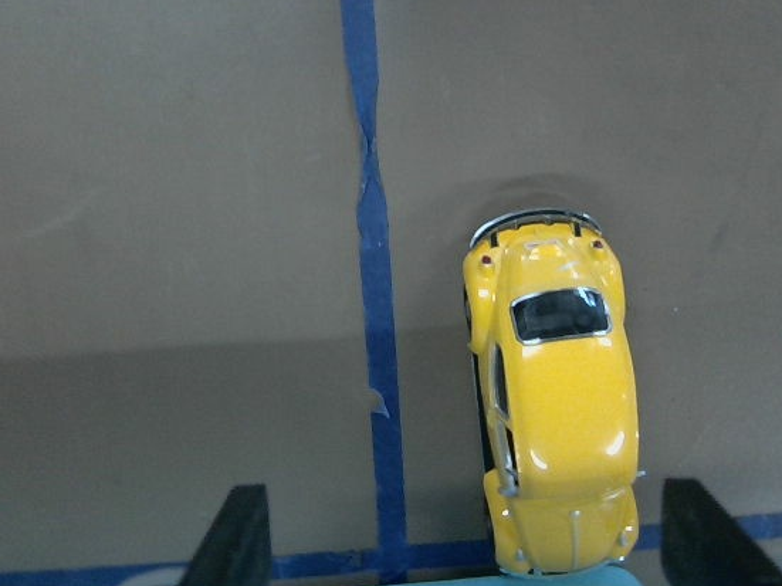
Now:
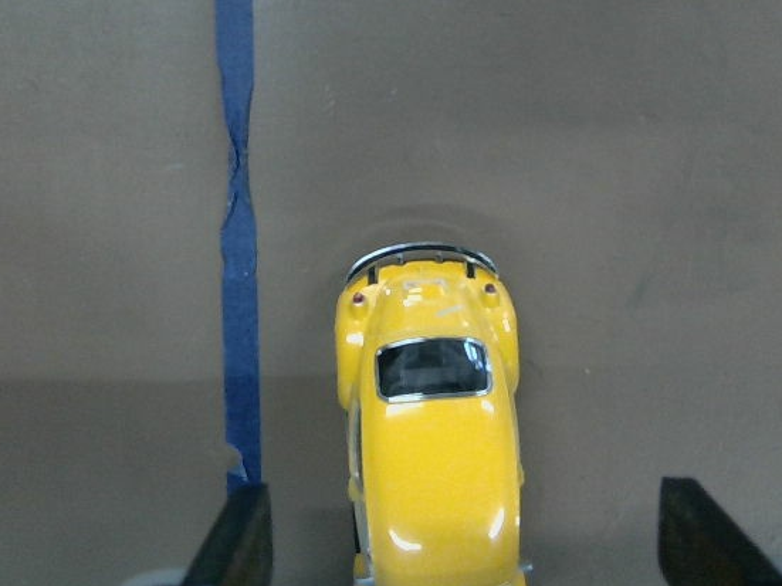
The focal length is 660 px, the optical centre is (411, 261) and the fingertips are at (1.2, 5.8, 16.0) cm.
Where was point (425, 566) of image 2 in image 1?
[562, 475]
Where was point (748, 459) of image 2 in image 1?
out of view
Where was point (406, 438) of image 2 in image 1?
[541, 373]
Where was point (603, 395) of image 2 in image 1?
[689, 329]
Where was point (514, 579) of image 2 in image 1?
[628, 485]
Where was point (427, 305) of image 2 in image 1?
[548, 263]
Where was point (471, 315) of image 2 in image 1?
[586, 269]
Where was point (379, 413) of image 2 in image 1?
[518, 354]
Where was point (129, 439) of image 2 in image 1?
[289, 390]
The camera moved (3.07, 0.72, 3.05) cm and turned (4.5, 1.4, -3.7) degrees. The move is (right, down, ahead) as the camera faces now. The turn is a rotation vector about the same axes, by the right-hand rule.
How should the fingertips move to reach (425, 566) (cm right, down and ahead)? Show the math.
In image 1: (562, 475)
Lens distortion: small
Without the rotation = (562, 475) rotated by (-4.5, -1.4, 3.7) degrees = (533, 542)
Shift in x = 533 − 425 = 108 px
Pixels from centre = 533 − 411 = 122 px
Depth = (focal length × move right − pixels from centre × move ahead) / shift = (660 × 3.07 − 122 × 3.05) / 108 = (2026.2 − 372.1) / 108 = 1654.1 / 108 = 15.3 cm
Right of the camera = (x − centre x) × depth / focal length = (425 − 411) × 15.3 / 660 = 0.3 cm
Down from the camera = (y − centre y) × depth / focal length = (566 − 261) × 15.3 / 660 = 7.1 cm
Offset = (right, down, depth) − fingertips = (0.3, 7.1, 15.3) − (1.2, 5.8, 16.0) = (-0.9, 1.3, -0.7) cm
Between the fingers? maybe
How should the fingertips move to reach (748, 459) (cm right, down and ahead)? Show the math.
In image 1: out of view, so can't triangulate
Depth ≈ 19.8 cm
Right of the camera = (x − centre x) × depth / focal length = (748 − 411) × 19.8 / 660 = 10.1 cm
Down from the camera = (y − centre y) × depth / focal length = (459 − 261) × 19.8 / 660 = 5.9 cm
Offset = (right, down, depth) − fingertips = (10.1, 5.9, 19.8) − (1.2, 5.8, 16.0) = (8.9, 0.1, 3.8) cm
Between the fingers? no
